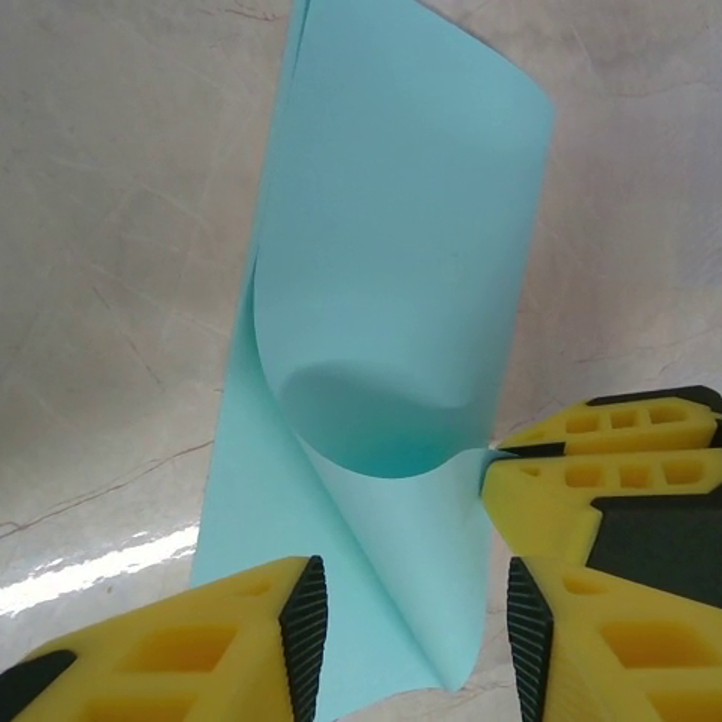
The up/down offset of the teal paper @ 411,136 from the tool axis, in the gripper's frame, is 6 cm up.
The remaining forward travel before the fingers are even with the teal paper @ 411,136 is 9 cm.
